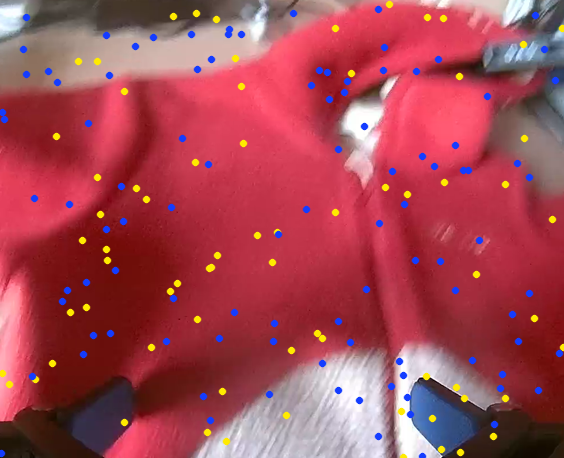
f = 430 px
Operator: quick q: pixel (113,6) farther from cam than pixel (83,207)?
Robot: yep
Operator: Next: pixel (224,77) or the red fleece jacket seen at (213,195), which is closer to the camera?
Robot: the red fleece jacket seen at (213,195)
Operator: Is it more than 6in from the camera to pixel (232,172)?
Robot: yep
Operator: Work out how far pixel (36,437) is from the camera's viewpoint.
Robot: 2.9in
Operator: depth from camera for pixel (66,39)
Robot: 12.3in
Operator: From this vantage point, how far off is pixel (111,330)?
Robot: 6.6in
